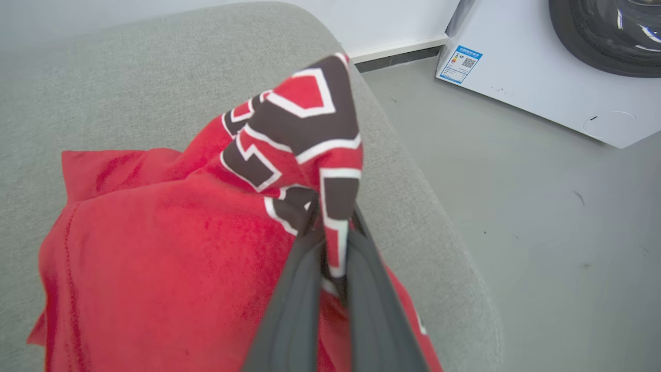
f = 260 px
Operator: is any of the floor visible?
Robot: yes, on the right
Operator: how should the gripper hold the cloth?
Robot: pinch a fold firmly, lift slowly
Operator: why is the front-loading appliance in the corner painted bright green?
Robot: It isn't green, its body is white.
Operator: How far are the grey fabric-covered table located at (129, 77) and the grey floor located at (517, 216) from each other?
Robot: 74.3 centimetres
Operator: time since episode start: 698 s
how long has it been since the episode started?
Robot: It's been 698 s since the episode started.
